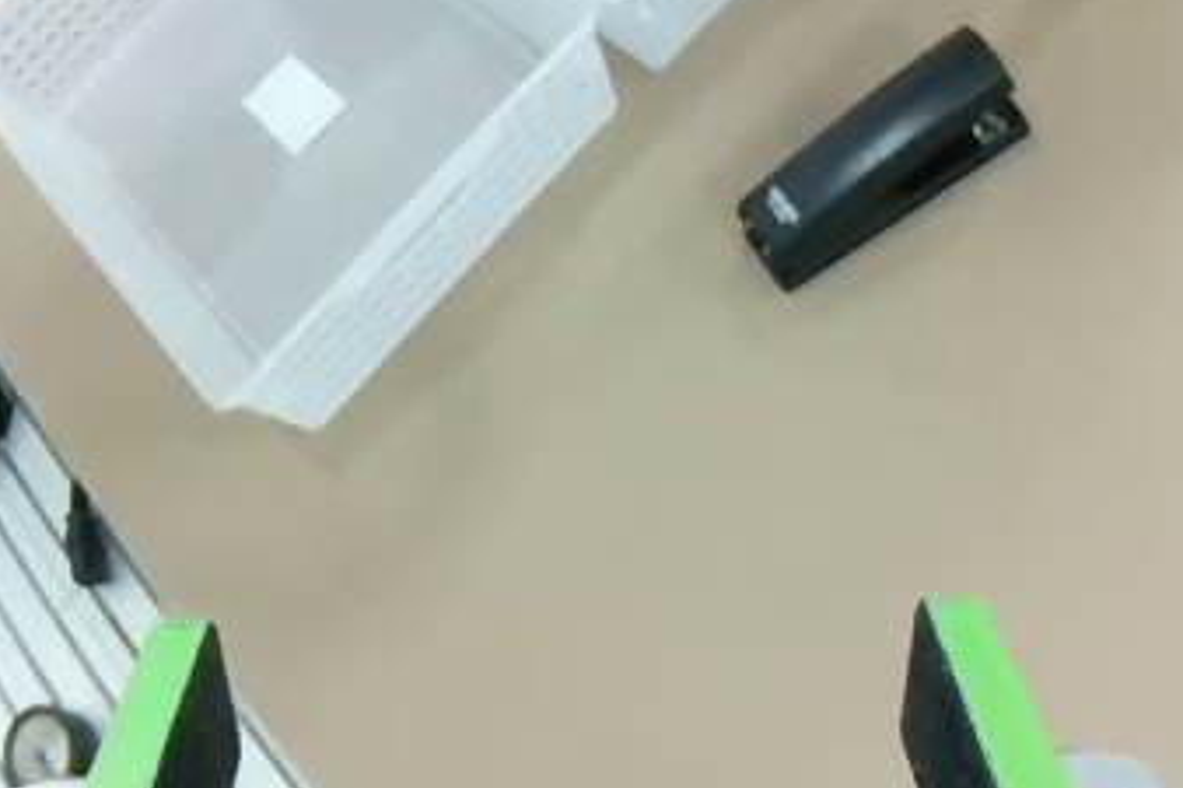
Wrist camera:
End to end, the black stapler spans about 11.6 centimeters.
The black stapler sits 44.5 centimeters from the camera.
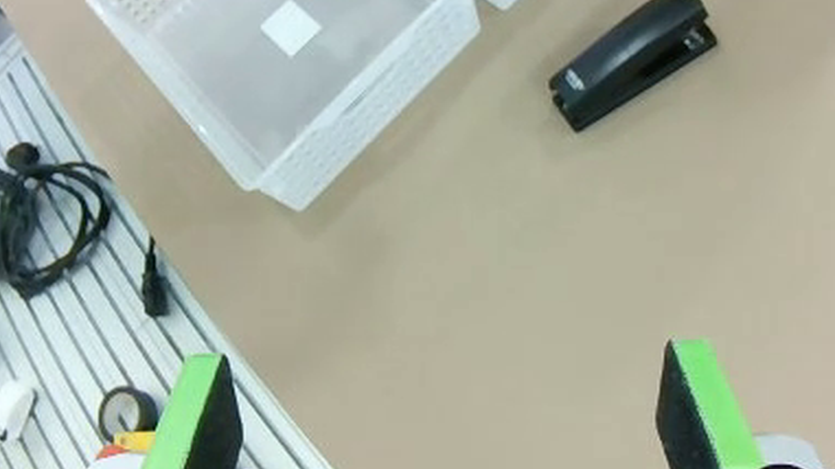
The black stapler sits 49.3 centimeters from the camera.
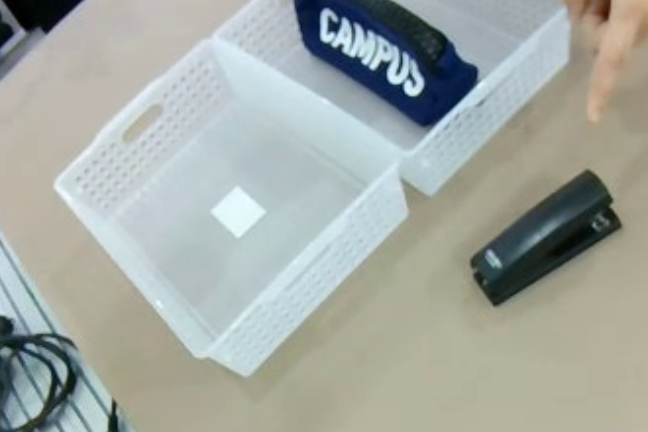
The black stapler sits 49.2 centimeters from the camera.
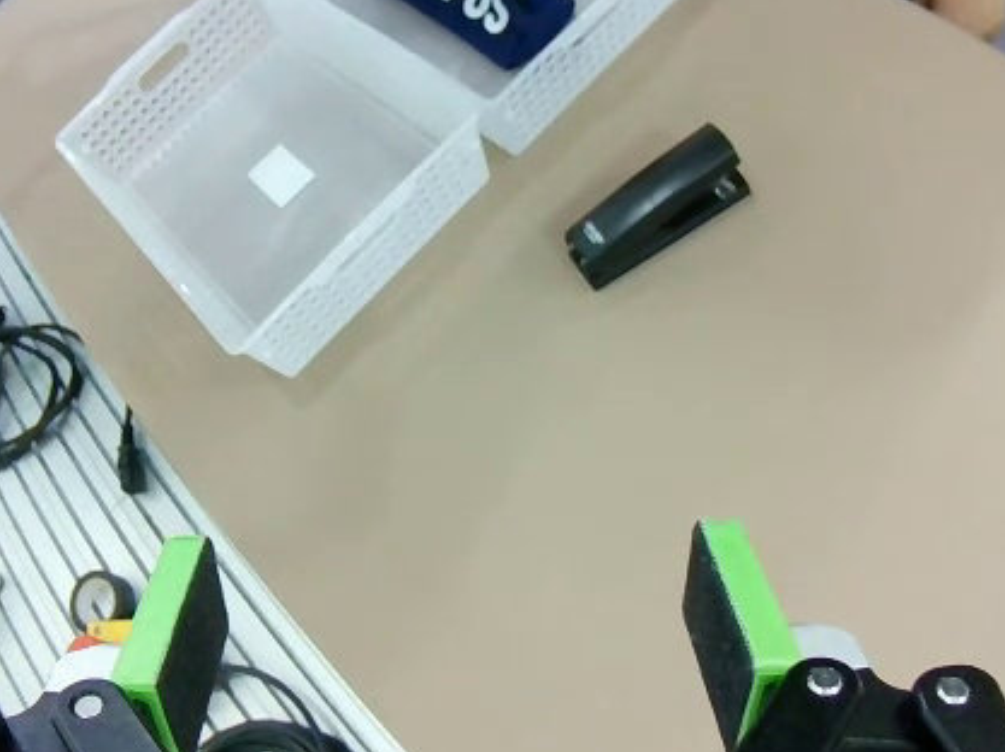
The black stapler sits 49.3 centimeters from the camera.
